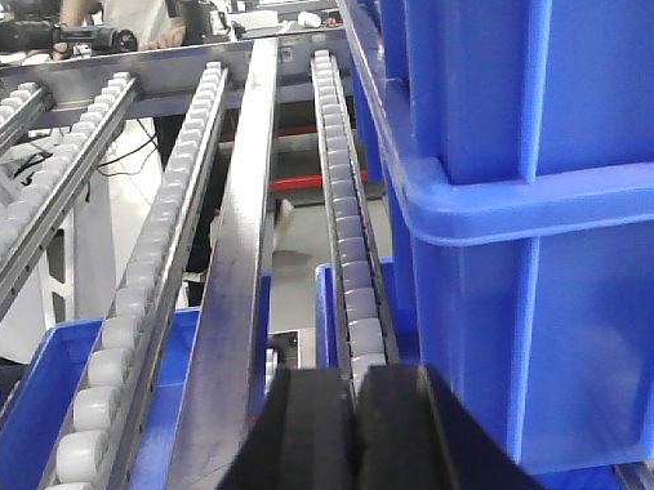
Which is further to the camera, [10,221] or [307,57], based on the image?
[307,57]

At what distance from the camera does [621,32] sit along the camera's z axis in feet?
0.688

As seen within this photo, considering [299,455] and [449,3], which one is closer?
[299,455]

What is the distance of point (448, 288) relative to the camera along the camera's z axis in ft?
0.855

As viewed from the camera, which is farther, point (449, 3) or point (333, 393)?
point (449, 3)

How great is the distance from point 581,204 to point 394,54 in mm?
193

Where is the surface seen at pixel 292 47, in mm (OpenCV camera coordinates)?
(-55, -316, 1008)

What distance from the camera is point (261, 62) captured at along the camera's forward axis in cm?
93.8

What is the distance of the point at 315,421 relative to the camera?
3.37 inches

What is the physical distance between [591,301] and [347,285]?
0.273 meters

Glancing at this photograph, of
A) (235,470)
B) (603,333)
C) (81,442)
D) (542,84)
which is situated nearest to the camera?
(235,470)

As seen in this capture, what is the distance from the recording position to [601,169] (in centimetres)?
22.9

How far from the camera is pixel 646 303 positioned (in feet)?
0.853

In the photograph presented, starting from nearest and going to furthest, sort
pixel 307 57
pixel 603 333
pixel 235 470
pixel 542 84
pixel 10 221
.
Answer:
1. pixel 235 470
2. pixel 542 84
3. pixel 603 333
4. pixel 10 221
5. pixel 307 57

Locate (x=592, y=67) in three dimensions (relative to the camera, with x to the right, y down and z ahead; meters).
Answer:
(0.091, -0.061, 0.214)

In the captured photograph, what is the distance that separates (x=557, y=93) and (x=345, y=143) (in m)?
0.545

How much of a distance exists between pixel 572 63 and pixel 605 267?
8.2cm

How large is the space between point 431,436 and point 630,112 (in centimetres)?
17.8

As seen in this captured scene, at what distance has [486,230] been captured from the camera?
218mm

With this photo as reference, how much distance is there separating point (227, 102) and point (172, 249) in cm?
40.4

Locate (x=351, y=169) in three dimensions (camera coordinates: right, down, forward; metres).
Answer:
(0.027, -0.084, 0.697)

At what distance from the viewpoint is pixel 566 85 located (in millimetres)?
216

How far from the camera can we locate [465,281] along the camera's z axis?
0.247 m
